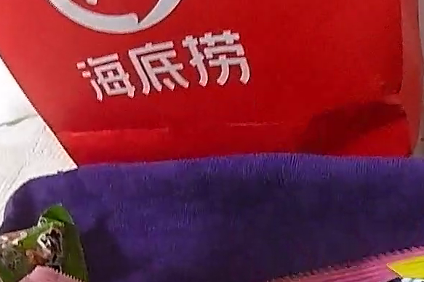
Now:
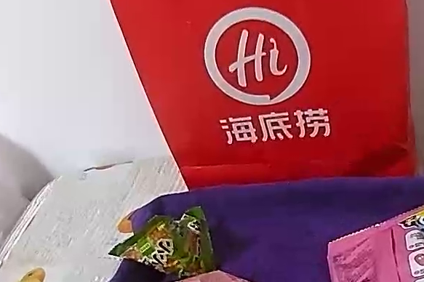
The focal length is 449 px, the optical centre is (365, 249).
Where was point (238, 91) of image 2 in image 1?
[87, 11]
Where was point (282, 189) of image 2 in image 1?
[182, 173]
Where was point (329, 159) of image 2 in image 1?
[260, 122]
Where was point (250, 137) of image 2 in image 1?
[124, 87]
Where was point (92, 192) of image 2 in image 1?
out of view
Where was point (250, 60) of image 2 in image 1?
out of view
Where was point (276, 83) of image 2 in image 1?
out of view
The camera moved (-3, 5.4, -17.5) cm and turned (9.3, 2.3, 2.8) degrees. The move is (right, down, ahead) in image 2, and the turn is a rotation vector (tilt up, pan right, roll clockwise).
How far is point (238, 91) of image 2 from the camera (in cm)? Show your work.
In image 1: (87, 11)
Lens distortion: too large to triangulate
Depth by eye ≈ 33.3 cm
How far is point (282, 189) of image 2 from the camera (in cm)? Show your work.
In image 1: (182, 173)
Lens distortion: too large to triangulate
Depth by eye ≈ 38.8 cm
